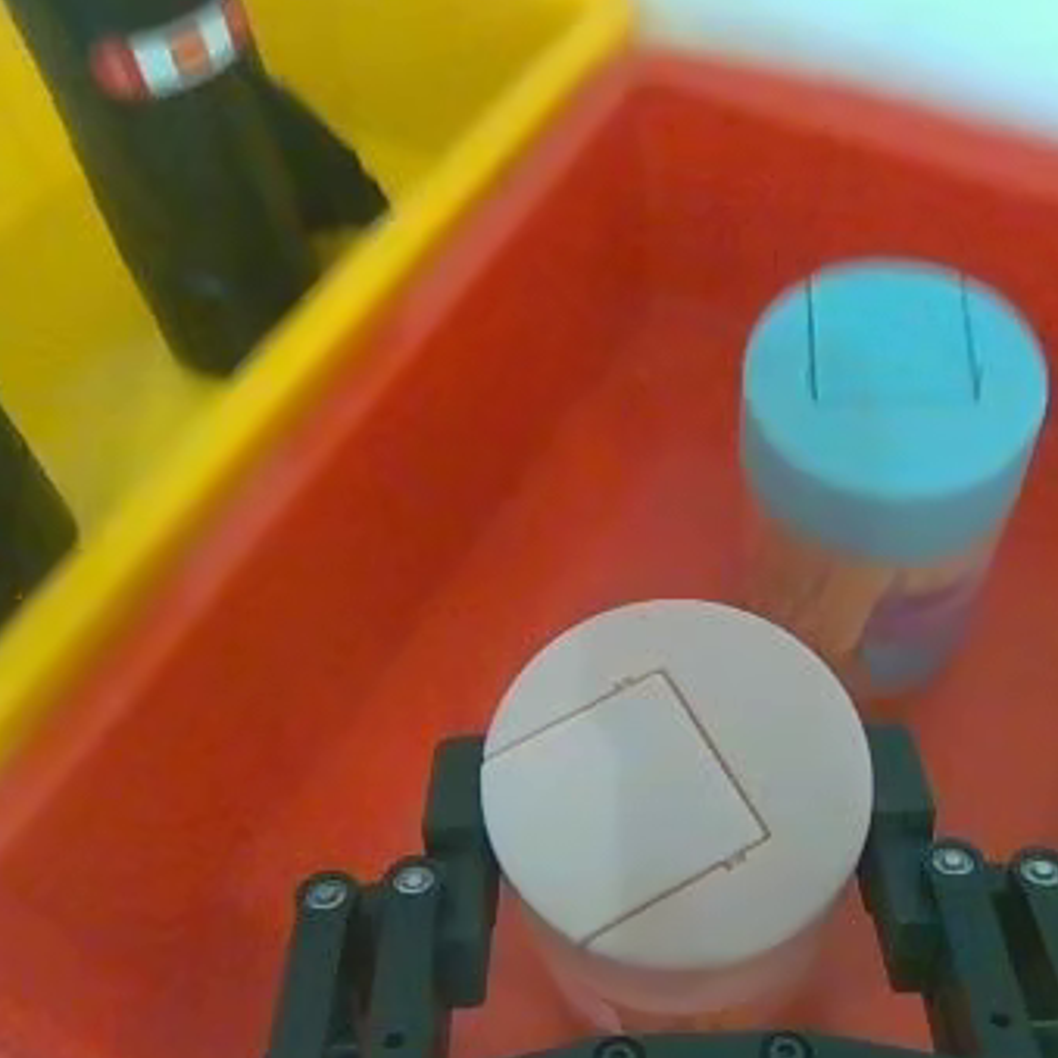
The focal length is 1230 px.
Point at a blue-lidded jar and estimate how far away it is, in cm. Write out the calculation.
Pixel: (894, 376)
Edge pixels: (741, 426), (1007, 515)
Apparent span = sqrt((1007 - 741)^2 + (515 - 426)^2) = 280 px
Actual span ≈ 4.6 cm
Distance = focal length * actual span / apparent span = 1230 * 4.6 / 280 = 20.2 cm
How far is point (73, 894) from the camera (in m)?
0.200
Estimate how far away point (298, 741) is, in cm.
24.7
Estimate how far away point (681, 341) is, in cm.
31.3
